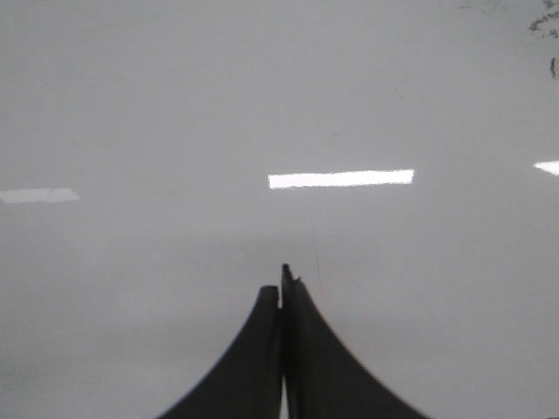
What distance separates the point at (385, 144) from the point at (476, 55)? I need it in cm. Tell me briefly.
It's about 8.9 cm.
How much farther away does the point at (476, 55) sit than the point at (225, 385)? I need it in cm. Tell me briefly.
The point at (476, 55) is 23.5 cm farther back.
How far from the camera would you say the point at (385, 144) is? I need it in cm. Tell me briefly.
Close to 30.5 cm.
